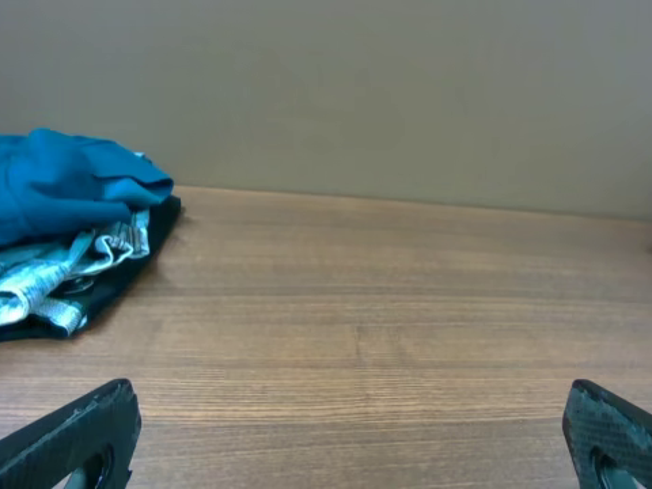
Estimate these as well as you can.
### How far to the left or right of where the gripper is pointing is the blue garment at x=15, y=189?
left by 0.255 meters

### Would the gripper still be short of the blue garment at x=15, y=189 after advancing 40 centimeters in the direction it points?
nope

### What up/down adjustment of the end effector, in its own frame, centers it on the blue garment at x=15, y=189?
down by 0.034 meters

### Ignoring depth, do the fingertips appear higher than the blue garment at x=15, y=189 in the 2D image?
nope

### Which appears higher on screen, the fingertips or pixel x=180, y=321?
pixel x=180, y=321

